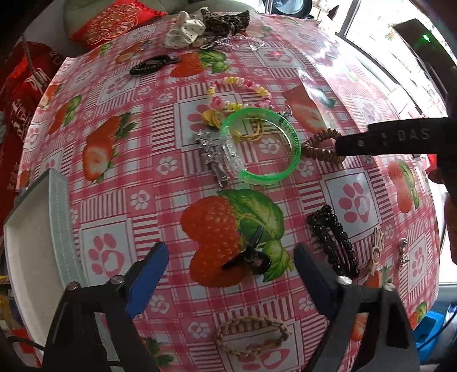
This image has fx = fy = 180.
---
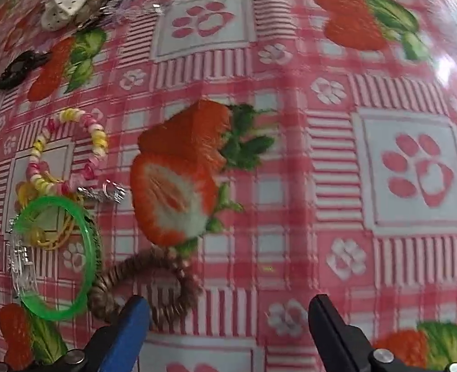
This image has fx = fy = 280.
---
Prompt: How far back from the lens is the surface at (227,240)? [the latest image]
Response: The depth is 14 centimetres.

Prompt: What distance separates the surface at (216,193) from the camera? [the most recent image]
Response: Depth: 15 centimetres.

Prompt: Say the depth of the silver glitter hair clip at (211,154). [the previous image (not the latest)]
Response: Looks like 15 centimetres.

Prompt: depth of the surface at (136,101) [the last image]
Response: Somewhere near 18 centimetres.

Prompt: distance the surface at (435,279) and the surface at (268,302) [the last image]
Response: Estimated: 9 centimetres.

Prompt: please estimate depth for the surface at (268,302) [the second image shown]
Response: It's roughly 13 centimetres from the lens.

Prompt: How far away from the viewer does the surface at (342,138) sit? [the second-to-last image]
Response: 13 centimetres.

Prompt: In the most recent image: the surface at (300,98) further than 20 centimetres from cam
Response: No.

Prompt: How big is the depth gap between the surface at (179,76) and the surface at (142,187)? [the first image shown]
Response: That's about 4 centimetres.

